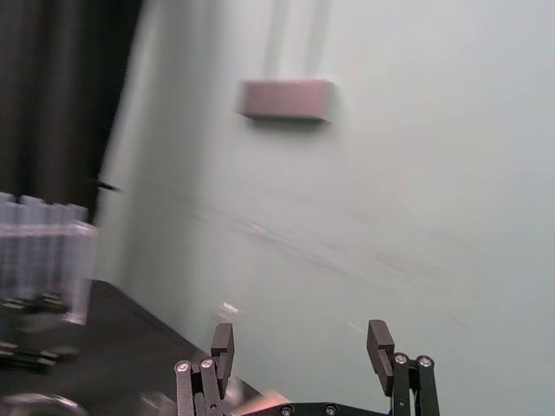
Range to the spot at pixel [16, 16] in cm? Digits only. 84.4
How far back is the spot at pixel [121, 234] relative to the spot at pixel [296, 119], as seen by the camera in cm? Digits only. 47.3
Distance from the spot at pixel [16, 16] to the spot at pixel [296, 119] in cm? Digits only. 74.4
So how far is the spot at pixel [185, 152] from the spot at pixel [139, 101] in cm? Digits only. 34.3
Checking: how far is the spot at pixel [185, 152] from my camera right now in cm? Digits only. 108.1
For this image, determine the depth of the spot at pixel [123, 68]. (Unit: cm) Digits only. 113.9
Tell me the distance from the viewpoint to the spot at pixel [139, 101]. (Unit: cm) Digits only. 124.2
